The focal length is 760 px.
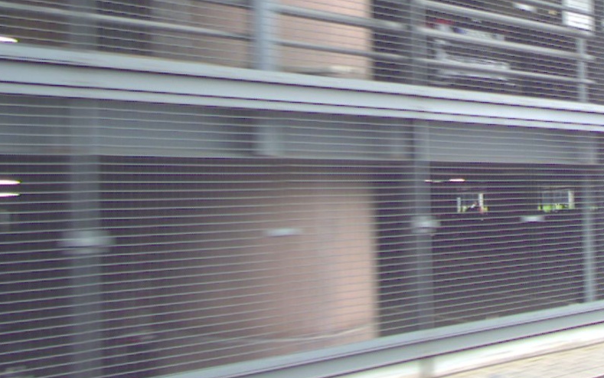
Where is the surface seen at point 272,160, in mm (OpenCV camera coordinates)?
(-217, -212, 5991)

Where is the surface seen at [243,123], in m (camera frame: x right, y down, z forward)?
(-0.39, -0.44, 5.38)

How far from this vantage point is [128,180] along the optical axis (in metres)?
4.50

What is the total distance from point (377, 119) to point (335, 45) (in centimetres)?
78

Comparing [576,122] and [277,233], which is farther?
[576,122]

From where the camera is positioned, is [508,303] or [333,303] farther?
[333,303]

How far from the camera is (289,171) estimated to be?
6202 mm

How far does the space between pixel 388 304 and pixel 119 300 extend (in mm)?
5184

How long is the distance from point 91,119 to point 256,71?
1.04m

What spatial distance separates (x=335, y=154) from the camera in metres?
5.57

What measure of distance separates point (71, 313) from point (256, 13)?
6228 mm

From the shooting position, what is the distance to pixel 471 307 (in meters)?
11.5

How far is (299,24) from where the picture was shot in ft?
20.3

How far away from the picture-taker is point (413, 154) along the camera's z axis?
582 centimetres

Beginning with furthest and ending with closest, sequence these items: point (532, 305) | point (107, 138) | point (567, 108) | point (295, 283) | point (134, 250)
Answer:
1. point (532, 305)
2. point (567, 108)
3. point (295, 283)
4. point (107, 138)
5. point (134, 250)

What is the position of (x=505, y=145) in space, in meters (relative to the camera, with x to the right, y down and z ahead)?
(1.84, -0.38, 6.67)

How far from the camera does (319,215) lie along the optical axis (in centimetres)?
625

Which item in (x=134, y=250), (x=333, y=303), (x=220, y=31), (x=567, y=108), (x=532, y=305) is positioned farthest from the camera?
(x=333, y=303)

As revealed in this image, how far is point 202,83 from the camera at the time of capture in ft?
15.7

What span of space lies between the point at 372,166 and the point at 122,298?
332 cm

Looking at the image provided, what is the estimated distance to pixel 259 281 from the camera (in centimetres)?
614

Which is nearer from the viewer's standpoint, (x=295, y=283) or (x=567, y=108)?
(x=295, y=283)

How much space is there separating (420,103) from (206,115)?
1.65 meters
